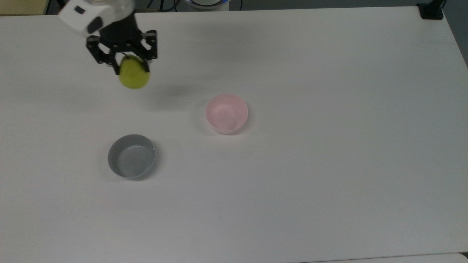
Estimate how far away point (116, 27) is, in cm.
59.4
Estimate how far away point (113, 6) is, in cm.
55.1
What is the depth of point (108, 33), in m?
0.605
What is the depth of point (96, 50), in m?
0.668
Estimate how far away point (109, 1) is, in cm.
53.9
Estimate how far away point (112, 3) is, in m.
0.544
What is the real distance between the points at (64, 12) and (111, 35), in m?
0.087
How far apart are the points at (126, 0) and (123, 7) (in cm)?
1.2
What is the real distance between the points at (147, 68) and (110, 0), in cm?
21.8
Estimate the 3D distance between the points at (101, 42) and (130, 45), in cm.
5.7
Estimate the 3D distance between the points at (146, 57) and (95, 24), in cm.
16.5
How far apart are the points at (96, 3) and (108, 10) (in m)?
0.020
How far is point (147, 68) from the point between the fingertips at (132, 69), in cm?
3.8
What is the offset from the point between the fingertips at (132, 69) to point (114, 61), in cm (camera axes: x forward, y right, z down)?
-3.3, -2.8, -1.3
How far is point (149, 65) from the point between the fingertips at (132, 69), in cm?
4.6
